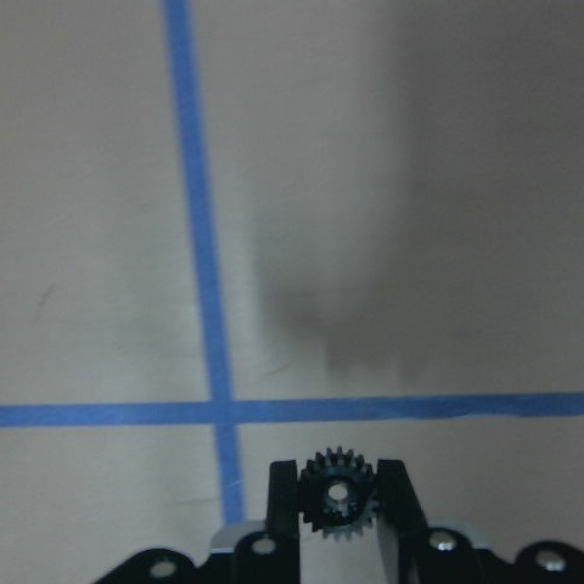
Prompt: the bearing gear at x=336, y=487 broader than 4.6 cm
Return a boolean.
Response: False

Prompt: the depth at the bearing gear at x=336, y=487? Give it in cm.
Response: 14.6 cm.

